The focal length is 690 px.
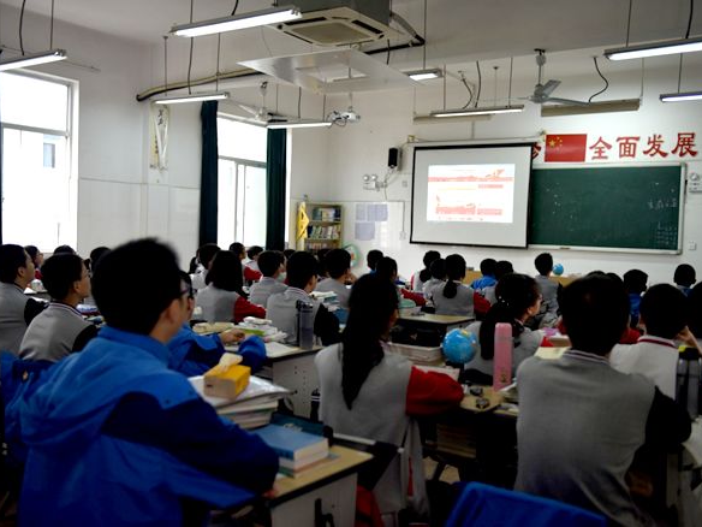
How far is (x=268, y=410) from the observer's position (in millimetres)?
2019

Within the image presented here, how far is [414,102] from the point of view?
436 inches

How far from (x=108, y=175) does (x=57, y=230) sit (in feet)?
3.15

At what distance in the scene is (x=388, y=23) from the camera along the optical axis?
552 cm

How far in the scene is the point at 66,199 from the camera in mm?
8713

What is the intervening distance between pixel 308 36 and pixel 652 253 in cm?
601

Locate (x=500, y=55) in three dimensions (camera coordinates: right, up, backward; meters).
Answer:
(1.49, 2.07, -6.86)

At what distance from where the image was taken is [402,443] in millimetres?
2352

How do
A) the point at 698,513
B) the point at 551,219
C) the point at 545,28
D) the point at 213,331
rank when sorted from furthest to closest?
the point at 551,219
the point at 545,28
the point at 213,331
the point at 698,513

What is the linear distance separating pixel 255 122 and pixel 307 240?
6.89ft

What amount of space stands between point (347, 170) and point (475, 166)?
241 cm

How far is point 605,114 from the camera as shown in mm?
9515

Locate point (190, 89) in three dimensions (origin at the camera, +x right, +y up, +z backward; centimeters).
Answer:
(-211, 228, -908)

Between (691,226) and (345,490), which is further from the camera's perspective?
(691,226)

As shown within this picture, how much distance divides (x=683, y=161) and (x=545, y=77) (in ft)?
7.50

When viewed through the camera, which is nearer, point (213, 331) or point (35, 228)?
point (213, 331)

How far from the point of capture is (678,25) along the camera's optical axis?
5.80 meters

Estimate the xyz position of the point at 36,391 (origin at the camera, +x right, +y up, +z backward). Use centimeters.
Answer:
(-68, -28, -150)

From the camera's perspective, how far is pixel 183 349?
2.70m

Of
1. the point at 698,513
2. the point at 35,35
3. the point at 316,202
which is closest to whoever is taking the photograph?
the point at 698,513

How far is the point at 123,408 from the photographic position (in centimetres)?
135

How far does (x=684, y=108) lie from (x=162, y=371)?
924 cm

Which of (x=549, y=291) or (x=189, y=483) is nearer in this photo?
(x=189, y=483)
